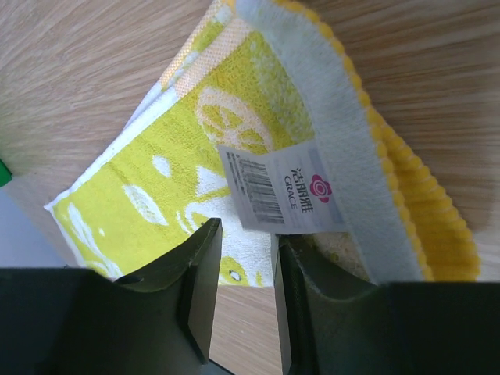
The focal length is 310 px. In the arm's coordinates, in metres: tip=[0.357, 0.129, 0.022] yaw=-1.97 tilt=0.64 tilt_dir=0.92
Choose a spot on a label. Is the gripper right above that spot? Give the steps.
Label: at (282, 193)
Going straight down, the gripper lands at: (245, 224)
Gap right in the image ~ 0.019 m
Gap up in the image ~ 0.032 m
Image right, in the arm's axes = (cos(yaw), sin(yaw)) = (cos(-1.97), sin(-1.97)) = (-0.389, -0.921)
Image up, in the arm's axes = (-sin(yaw), cos(yaw)) = (0.921, -0.389)
Move = gap right * image right + gap up * image up = 0.019 * (-0.389, -0.921) + 0.032 * (0.921, -0.389) = (0.022, -0.030) m
New position = tip + move = (0.357, 0.129) + (0.022, -0.030) = (0.379, 0.099) m
Length of the move = sqrt(0.022**2 + (-0.030)**2) = 0.037 m
Lined up (within 0.02 m)? 0.037 >= 0.02, so no
